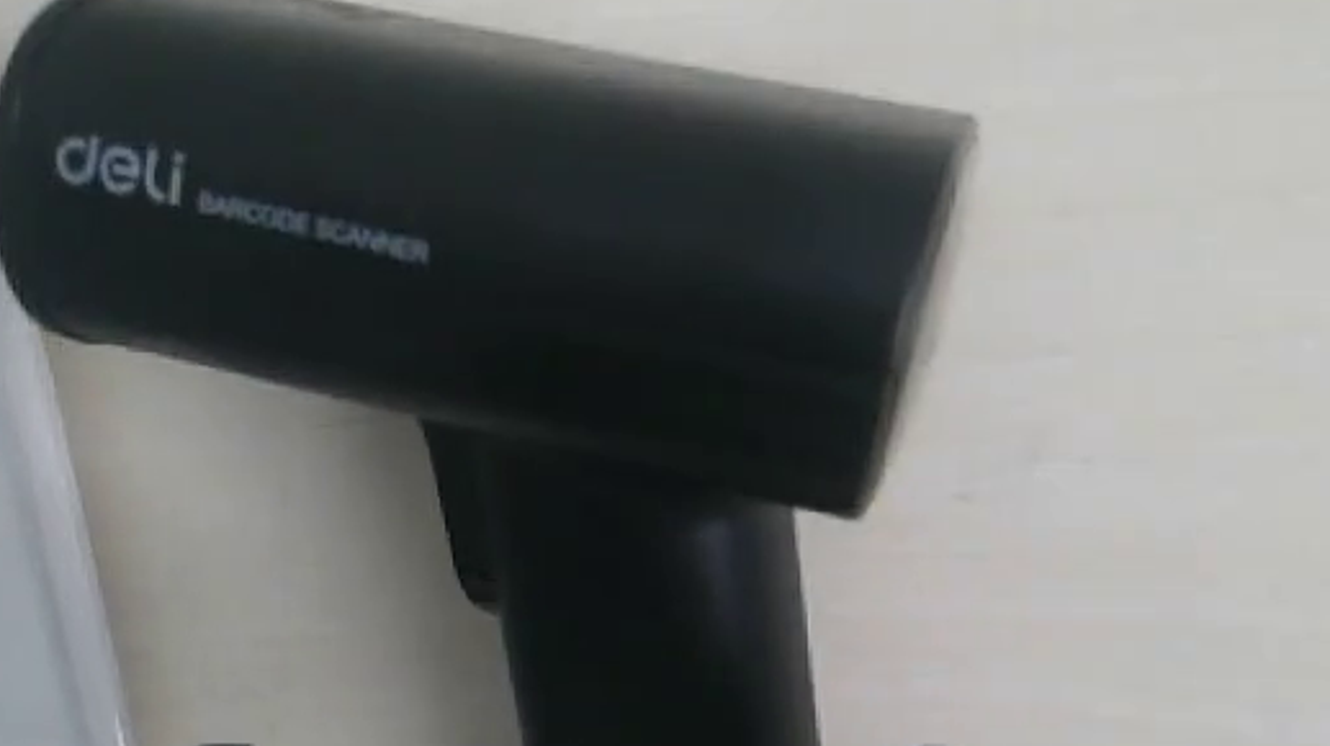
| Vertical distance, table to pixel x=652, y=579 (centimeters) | 4.0 |
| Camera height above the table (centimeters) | 17.6 |
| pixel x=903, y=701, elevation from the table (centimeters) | 0.0 |
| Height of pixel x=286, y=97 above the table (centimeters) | 6.4 |
